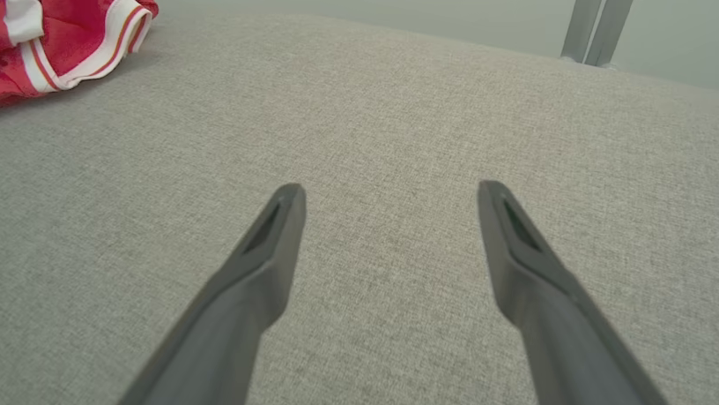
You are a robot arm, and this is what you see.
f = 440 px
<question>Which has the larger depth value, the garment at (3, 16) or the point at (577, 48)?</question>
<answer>The point at (577, 48), I'd say.</answer>
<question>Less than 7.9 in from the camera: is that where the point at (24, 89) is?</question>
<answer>no</answer>
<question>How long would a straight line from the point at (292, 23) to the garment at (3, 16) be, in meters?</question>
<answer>Just about 0.244 m.</answer>
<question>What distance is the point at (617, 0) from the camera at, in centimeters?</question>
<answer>About 57.9 cm from the camera.</answer>
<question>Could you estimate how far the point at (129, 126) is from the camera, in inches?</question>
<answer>I'd say 12.1 in.</answer>
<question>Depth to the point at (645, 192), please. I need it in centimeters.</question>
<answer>Estimated at 24.3 cm.</answer>
